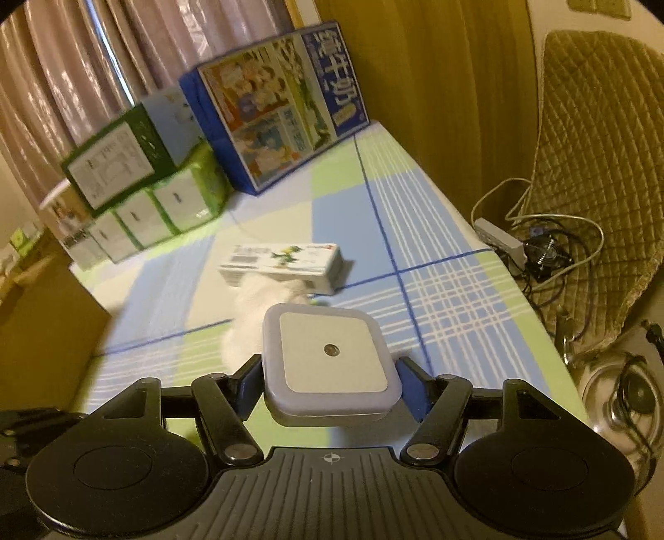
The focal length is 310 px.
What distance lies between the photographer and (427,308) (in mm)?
238

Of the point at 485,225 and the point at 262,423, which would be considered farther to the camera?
the point at 485,225

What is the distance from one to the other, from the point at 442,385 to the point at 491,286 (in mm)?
171

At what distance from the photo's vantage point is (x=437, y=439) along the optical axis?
0.062 meters

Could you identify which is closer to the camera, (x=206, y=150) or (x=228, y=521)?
(x=228, y=521)

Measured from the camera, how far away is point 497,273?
239mm

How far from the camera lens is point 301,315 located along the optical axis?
133 millimetres

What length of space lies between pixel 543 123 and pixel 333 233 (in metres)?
0.602

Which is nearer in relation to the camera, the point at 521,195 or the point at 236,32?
the point at 521,195

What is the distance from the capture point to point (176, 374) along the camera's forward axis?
265mm

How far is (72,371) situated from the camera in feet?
0.933

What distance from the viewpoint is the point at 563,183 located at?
524mm

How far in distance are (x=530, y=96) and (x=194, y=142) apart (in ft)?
2.603

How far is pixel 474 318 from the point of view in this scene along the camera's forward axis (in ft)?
0.715

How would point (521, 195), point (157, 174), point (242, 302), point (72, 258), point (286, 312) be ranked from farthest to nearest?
1. point (521, 195)
2. point (72, 258)
3. point (157, 174)
4. point (242, 302)
5. point (286, 312)

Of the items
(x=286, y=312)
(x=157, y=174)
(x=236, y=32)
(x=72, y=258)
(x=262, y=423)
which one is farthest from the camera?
(x=236, y=32)

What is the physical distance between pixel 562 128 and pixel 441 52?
1.007 ft

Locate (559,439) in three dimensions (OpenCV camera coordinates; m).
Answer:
(0.052, 0.035, 0.051)

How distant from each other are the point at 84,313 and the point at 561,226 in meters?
0.940

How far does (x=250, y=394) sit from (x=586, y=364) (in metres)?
0.404

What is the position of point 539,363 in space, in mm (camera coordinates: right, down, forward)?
(144, 53, 174)

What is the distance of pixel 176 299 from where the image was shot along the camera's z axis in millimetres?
347

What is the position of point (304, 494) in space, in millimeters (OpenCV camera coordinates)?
(-5, 36, 45)
